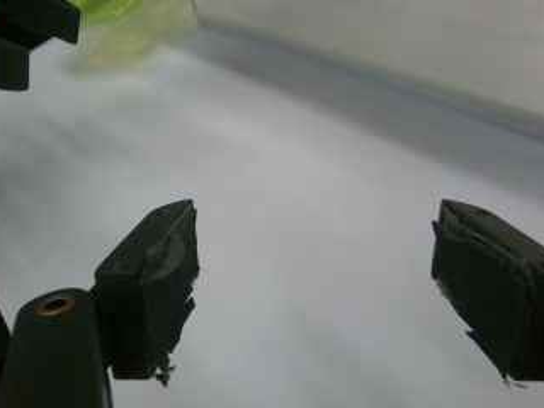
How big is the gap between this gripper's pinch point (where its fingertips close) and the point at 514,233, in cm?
5.2

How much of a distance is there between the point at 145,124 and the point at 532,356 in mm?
311

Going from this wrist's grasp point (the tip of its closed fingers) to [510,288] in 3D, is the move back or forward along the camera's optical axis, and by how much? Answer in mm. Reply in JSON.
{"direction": "back", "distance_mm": 43}

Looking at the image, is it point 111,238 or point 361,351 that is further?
point 111,238

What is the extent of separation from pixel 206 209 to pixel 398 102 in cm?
15.5

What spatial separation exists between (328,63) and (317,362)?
230mm

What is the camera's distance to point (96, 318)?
0.065 m

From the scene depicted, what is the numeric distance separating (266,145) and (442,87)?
0.126 m

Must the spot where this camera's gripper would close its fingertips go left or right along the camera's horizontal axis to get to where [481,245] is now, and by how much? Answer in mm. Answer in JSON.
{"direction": "right", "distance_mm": 33}

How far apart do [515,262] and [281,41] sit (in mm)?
299

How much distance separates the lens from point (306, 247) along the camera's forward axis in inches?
8.51

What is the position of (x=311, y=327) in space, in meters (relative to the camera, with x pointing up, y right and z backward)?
(-0.064, 0.021, -0.190)

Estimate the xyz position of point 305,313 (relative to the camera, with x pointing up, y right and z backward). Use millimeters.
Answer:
(-58, 18, -194)

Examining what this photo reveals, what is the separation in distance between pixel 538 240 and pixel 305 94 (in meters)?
0.186

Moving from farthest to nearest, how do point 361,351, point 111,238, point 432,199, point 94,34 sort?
point 94,34 > point 111,238 > point 432,199 > point 361,351

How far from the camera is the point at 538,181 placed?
0.659 feet

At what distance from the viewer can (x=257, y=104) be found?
0.978 feet

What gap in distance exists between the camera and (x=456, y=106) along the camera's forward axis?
0.793 ft

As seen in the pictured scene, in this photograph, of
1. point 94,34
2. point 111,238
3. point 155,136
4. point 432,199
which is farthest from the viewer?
point 94,34

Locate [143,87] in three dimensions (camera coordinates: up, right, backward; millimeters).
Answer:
(110, -121, -352)

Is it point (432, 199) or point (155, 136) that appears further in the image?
point (155, 136)

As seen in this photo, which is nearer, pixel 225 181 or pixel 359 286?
pixel 359 286

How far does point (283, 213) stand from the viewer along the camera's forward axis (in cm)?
23.4

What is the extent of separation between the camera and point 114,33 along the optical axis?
1.396 feet

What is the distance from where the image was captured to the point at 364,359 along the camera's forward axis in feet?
0.573

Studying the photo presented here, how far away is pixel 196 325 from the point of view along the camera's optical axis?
0.206m

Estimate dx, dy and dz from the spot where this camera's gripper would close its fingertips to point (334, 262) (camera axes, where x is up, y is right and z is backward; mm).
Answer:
(-26, 22, -95)
